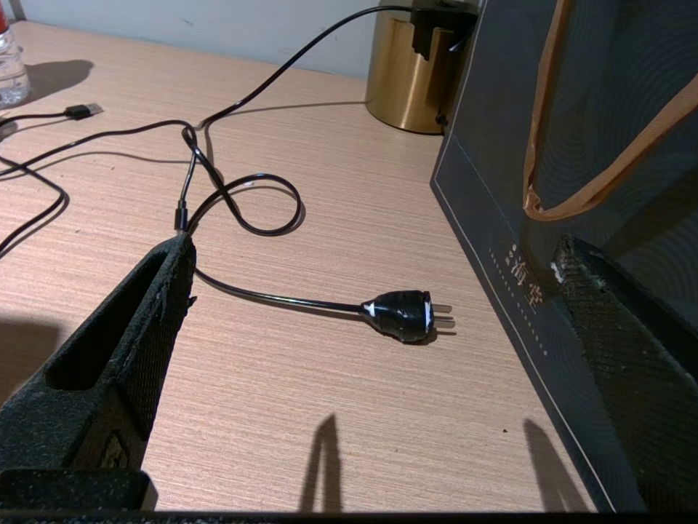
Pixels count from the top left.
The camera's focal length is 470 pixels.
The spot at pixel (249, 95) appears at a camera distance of 51 centimeters.
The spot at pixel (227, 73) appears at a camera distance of 56 centimeters.
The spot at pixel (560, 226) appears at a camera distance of 26 centimeters.
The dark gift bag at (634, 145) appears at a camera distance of 18 centimeters.
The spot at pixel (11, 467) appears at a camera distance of 6 centimeters.
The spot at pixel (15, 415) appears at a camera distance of 7 centimeters.
